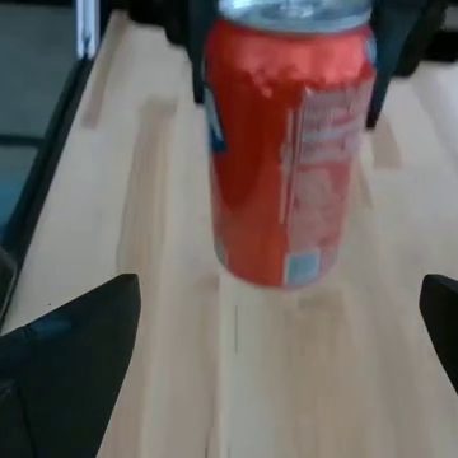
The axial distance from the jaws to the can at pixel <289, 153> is 0.05 m.
